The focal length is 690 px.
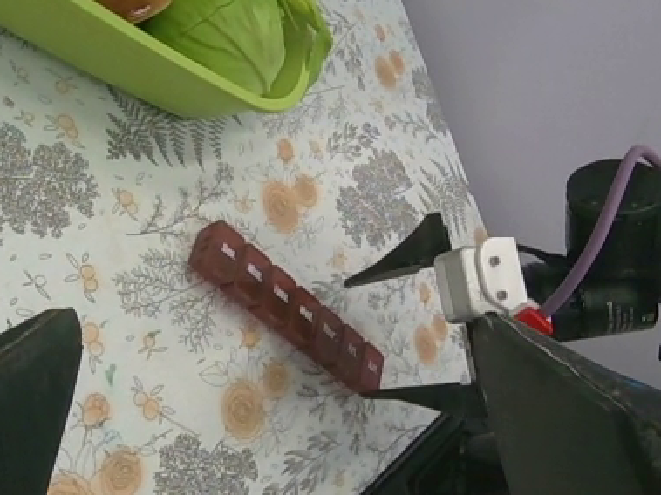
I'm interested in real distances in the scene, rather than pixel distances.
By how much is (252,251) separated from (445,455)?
291 mm

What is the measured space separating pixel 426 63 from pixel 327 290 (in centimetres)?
43.1

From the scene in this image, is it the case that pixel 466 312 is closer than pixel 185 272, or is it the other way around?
pixel 466 312

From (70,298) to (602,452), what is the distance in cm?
34.5

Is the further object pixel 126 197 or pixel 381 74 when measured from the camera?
pixel 381 74

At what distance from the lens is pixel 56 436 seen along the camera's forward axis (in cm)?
13.4

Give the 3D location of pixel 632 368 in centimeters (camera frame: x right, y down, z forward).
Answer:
(36.9, 14.8, 86.2)

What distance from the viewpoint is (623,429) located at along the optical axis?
0.291 feet

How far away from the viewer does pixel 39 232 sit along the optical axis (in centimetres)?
38.0

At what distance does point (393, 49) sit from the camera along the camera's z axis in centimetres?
79.6

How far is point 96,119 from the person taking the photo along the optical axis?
0.43 metres

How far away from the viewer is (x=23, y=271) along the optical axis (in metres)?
0.37

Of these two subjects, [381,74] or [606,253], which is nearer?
[606,253]

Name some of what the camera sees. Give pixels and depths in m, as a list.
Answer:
- organiser [285, 305]: 0.496 m

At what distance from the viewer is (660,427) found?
85 millimetres

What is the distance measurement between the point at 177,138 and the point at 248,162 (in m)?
0.07

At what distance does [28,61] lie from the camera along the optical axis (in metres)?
0.40

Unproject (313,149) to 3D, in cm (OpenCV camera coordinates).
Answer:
(-1.6, -8.9, 61.6)
